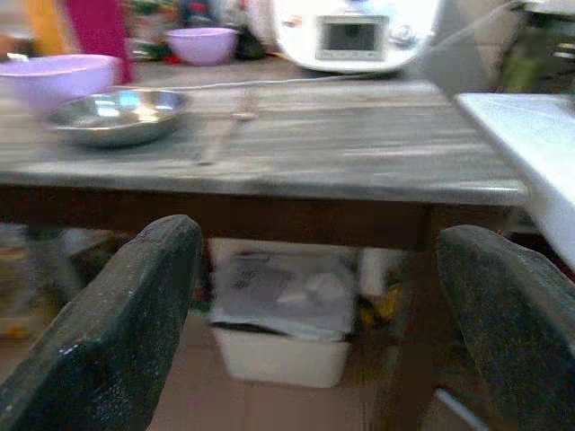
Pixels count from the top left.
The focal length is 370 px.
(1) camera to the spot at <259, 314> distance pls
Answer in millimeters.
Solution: 810 millimeters
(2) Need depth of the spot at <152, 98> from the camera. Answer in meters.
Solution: 0.485 meters
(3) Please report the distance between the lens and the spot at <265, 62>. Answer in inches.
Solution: 33.5 inches
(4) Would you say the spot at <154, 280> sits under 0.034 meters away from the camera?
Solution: no
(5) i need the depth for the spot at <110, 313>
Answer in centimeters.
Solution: 5.9 centimeters
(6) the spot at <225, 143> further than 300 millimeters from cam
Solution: yes
